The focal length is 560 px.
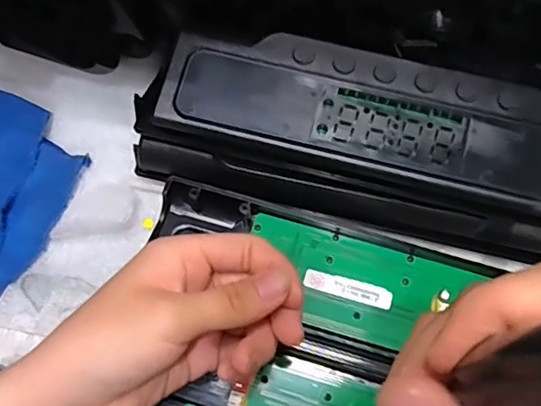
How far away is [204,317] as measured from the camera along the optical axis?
0.239 meters

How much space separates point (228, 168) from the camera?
0.314m

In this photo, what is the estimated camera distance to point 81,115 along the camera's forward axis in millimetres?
361

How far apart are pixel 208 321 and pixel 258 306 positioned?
0.024 meters

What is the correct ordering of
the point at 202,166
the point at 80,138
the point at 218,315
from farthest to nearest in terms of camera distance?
1. the point at 80,138
2. the point at 202,166
3. the point at 218,315

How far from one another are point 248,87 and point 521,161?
144 millimetres

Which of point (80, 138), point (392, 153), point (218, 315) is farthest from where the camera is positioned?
point (80, 138)

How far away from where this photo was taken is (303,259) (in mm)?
317

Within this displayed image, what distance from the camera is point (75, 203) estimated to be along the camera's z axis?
0.337m

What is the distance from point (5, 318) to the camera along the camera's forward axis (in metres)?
0.311

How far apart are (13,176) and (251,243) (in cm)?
16.2

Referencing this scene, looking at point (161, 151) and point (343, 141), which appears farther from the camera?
point (161, 151)

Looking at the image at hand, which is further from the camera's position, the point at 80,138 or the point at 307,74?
the point at 80,138

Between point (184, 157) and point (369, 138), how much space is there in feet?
0.344

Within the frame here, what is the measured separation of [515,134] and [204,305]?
0.584ft

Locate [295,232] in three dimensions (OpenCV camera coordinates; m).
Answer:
(0.015, 0.017, 0.325)

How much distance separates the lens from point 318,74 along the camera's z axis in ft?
0.962

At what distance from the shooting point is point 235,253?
273 mm

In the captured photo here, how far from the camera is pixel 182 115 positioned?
288mm

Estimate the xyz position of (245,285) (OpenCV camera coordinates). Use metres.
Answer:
(-0.011, 0.037, 0.253)

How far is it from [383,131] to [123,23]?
0.520ft

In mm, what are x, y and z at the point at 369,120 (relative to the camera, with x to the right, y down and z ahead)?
(51, -42, 286)
